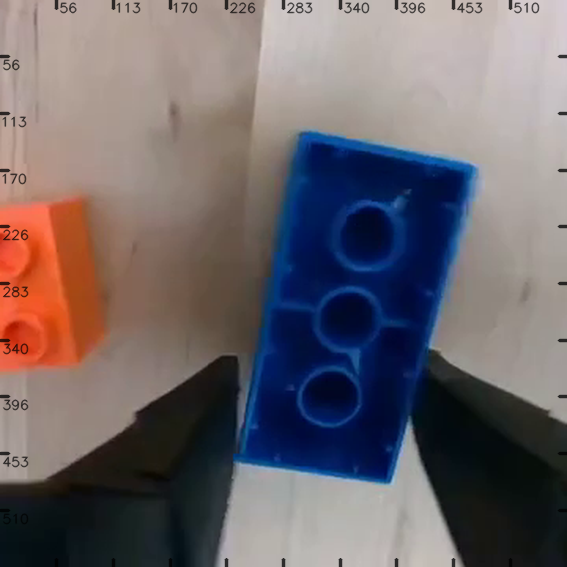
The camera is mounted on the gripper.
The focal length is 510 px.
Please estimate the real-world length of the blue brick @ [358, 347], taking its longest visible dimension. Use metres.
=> close to 0.060 m
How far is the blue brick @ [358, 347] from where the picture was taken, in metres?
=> Depth: 0.089 m.
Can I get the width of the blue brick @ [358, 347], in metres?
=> My estimate is 0.030 m.
